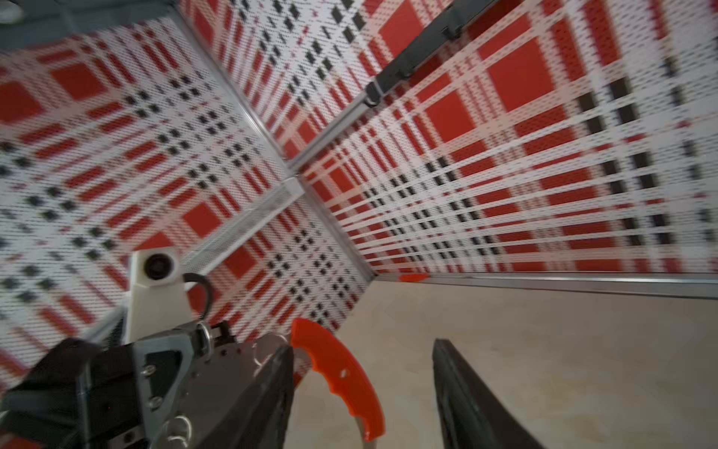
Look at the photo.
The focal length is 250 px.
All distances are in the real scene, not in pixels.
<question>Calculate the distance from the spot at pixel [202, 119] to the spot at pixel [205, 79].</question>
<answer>approx 11.7 cm</answer>
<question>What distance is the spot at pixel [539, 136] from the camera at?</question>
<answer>It's about 38.3 cm away.</answer>
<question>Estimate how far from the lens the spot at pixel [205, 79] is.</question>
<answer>Maybe 72.4 cm.</answer>
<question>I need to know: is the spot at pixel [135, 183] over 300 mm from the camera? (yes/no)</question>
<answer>Yes.</answer>
